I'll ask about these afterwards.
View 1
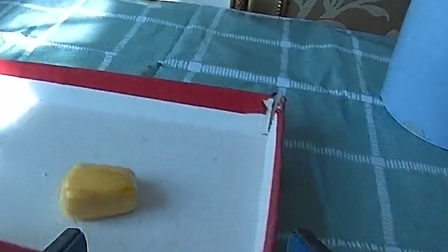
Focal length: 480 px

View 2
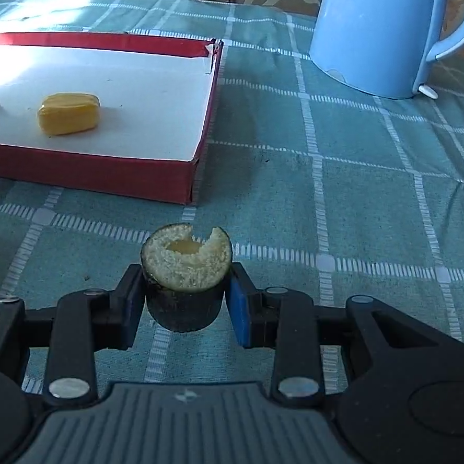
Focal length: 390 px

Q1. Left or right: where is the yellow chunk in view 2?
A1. left

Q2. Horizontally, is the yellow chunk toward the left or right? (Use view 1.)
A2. left

